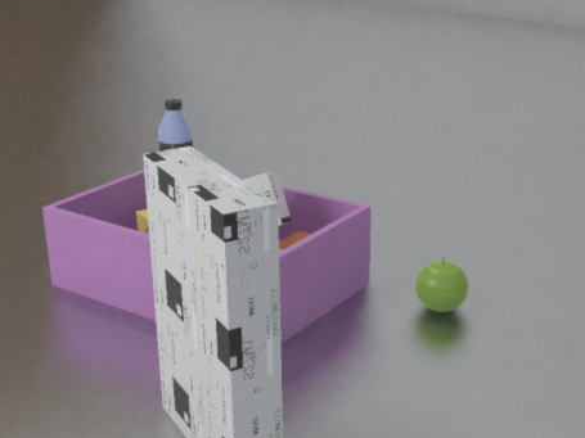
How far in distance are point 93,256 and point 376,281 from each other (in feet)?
1.322

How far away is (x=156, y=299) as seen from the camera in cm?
103.2

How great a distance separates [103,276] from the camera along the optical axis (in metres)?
1.322

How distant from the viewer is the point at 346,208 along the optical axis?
53.38 inches

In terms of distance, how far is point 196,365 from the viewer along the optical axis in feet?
3.135

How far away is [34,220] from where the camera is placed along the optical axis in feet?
5.377

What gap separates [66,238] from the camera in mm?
1344

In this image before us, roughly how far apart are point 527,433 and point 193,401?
36.2cm

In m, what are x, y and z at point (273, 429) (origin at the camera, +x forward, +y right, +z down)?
(0.919, -0.019, 0.203)

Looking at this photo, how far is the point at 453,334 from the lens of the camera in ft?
4.059

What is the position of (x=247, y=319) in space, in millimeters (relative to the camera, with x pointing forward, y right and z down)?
(863, -41, 90)

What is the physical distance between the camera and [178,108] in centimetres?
168.7

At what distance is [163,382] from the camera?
1064 millimetres

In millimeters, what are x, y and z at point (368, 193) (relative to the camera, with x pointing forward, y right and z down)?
(1743, 138, -47)
